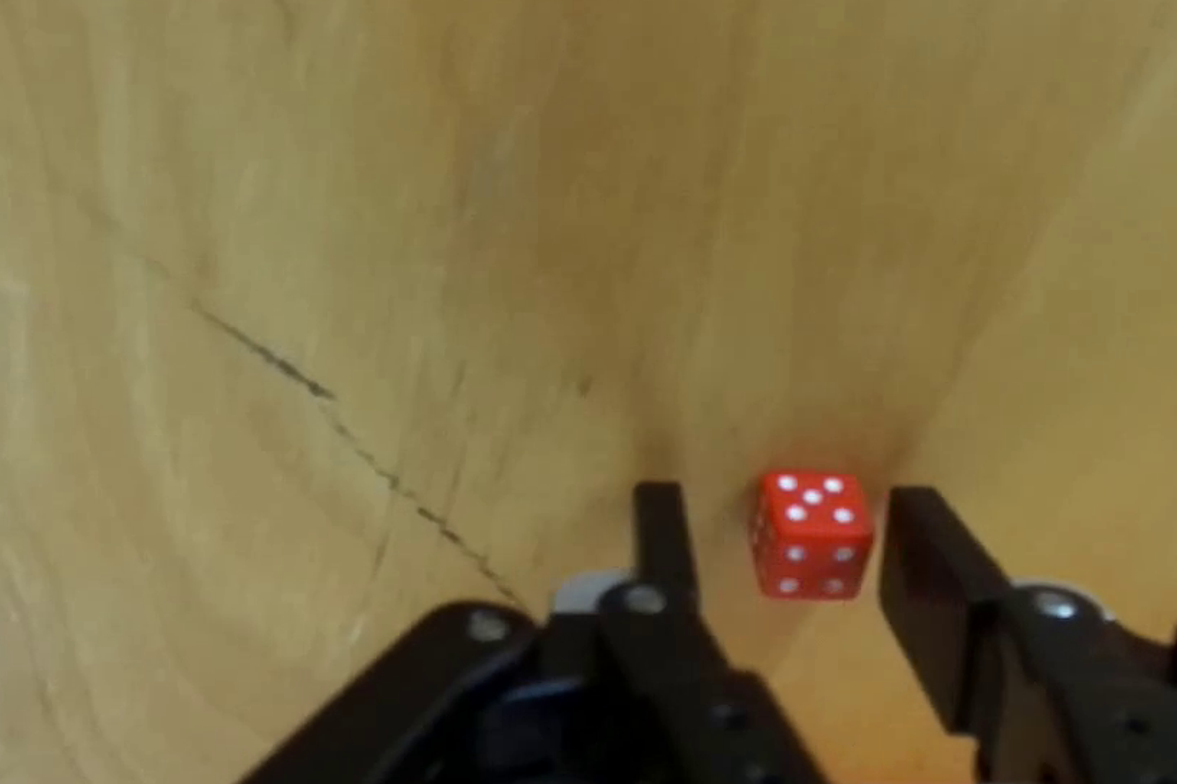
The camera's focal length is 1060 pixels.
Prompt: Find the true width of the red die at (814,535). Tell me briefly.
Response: It measures about 19 mm.

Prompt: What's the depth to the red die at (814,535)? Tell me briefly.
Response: Estimated at 163 mm.

